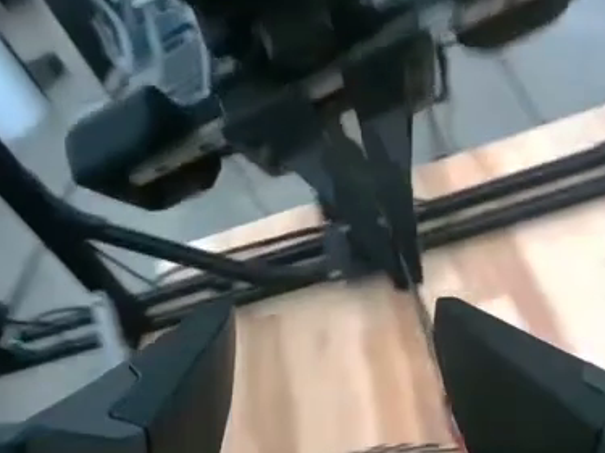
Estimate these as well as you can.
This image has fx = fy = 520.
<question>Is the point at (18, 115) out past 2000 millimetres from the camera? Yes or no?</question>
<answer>yes</answer>
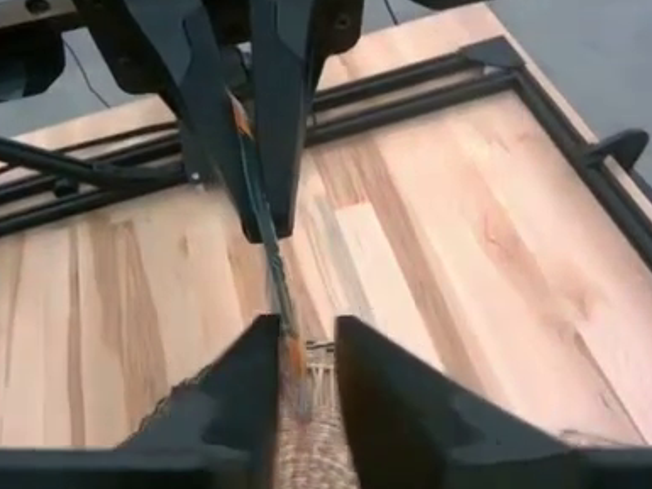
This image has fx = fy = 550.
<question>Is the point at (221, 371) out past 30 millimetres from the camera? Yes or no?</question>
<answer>yes</answer>
